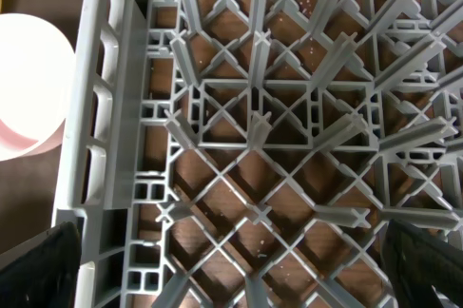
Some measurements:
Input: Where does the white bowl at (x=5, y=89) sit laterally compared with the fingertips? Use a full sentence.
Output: The left-right offset of the white bowl at (x=5, y=89) with respect to the end effector is 200 mm to the left.
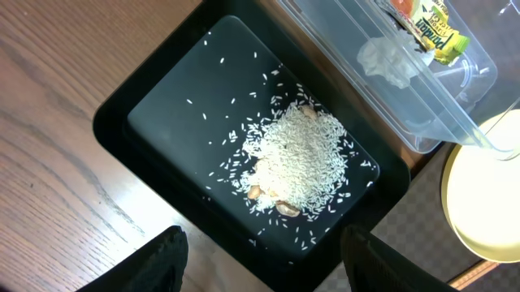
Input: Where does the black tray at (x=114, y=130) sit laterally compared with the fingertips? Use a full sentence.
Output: The left-right offset of the black tray at (x=114, y=130) with respect to the end effector is 143 mm to the left.
